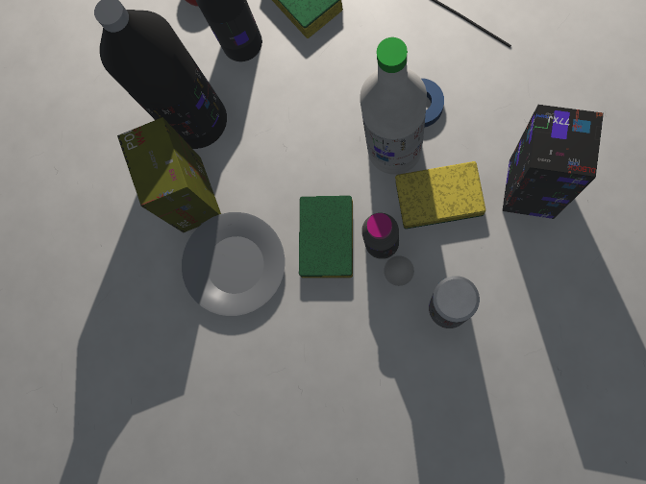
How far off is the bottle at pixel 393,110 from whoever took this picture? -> 0.757 meters.
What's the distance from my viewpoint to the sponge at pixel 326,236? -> 0.932 meters.
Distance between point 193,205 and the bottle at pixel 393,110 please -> 0.290 meters.
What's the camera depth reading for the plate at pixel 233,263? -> 0.961 meters.
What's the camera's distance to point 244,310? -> 0.934 meters.
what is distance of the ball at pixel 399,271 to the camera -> 0.897 meters.
